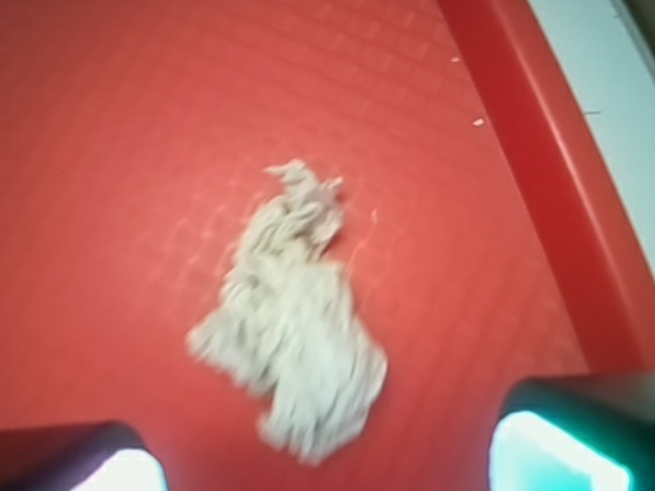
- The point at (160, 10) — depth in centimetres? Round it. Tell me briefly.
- Roughly 15 centimeters.
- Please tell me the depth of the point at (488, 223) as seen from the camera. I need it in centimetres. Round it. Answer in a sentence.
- I'd estimate 13 centimeters.
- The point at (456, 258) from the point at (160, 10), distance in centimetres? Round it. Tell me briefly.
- Straight line: 12 centimeters.
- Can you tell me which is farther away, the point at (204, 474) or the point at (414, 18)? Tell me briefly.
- Probably the point at (414, 18).
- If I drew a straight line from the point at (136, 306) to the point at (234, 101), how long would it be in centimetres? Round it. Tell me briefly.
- roughly 7 centimeters
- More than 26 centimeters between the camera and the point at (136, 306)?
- No
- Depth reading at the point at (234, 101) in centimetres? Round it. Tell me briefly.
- Somewhere near 14 centimeters.
